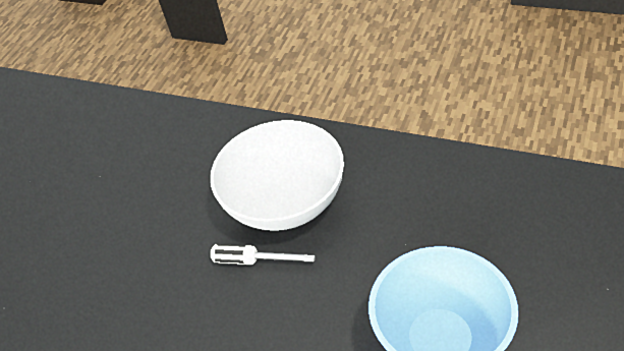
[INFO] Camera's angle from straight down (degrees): 42 degrees
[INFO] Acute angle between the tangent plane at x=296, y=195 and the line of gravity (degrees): 90 degrees
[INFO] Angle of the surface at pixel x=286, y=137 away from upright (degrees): 24 degrees
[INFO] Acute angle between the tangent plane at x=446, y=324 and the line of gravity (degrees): 90 degrees
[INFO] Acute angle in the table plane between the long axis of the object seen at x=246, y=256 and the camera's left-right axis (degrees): 9 degrees
